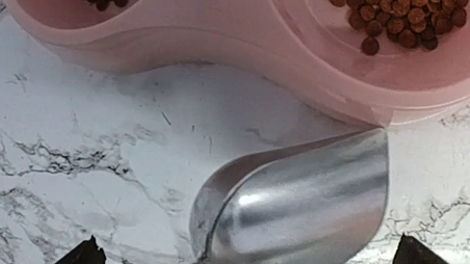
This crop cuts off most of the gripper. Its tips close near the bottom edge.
sideways offset the pink bowl at pixel (232, 1) vs gripper
Reply in plain English.
Answer: The lateral shift required before the jaws line up with the pink bowl at pixel (232, 1) is 0.6 cm to the left.
How far ahead of the fingertips is the scoop at pixel (283, 214), measured along the gripper's pointing direction? Reply in plain English.
Answer: Only counting the approach direction, the scoop at pixel (283, 214) is forward of the fingertip plane by 2.2 cm.
Compute the lateral displacement of the scoop at pixel (283, 214) from the center of the fingertips. Reply in plain English.
Answer: The side-to-side move that centers the gripper on the scoop at pixel (283, 214) is 1.2 cm to the right.
Up or down, in the image from the gripper's camera, to point the fingers at the pink bowl at pixel (232, 1)? Reply in plain English.
Answer: To be aimed dead at the pink bowl at pixel (232, 1), I should move in my camera view up.
What's the distance to the pink bowl at pixel (232, 1) from the camera position? Reply in plain English.
Answer: By my estimate, the pink bowl at pixel (232, 1) is 13.8 cm from the camera.
